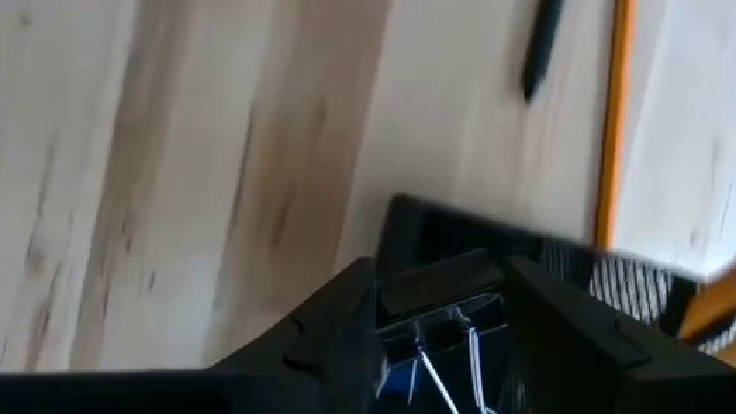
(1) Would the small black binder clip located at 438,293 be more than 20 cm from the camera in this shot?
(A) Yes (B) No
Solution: B
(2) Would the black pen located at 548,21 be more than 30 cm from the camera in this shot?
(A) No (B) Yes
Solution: A
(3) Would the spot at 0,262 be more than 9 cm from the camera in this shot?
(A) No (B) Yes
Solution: B
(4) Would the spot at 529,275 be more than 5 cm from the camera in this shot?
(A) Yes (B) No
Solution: A
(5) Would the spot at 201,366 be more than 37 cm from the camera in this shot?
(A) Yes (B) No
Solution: B
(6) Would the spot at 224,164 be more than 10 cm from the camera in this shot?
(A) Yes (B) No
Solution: A
